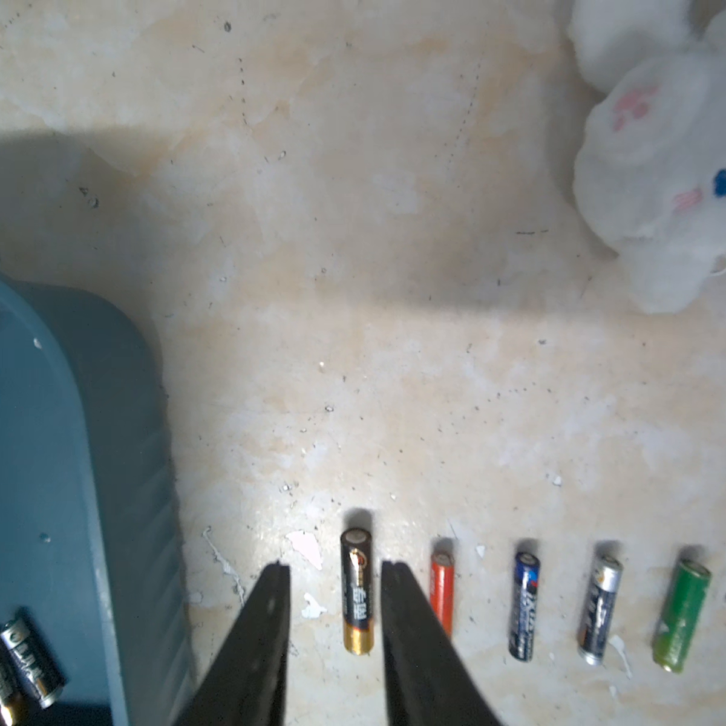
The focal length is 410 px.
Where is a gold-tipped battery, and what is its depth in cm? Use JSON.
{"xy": [355, 538], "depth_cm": 17.6}
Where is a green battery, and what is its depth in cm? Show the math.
Pixel: (690, 588)
Edges: (664, 668), (696, 563)
Span in the image = √((696 − 664)² + (668 − 563)²) = 110 px
Real span ≈ 4.4 cm
Distance from the camera = focal length × real span / span in the image = 410 × 4.4 / 110 = 16.4 cm
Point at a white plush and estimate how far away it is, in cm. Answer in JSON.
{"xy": [718, 160], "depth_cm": 11.6}
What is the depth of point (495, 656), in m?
0.185
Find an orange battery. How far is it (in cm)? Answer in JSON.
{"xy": [440, 563], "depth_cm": 17.4}
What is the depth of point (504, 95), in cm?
15.6
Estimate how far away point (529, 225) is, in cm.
16.0
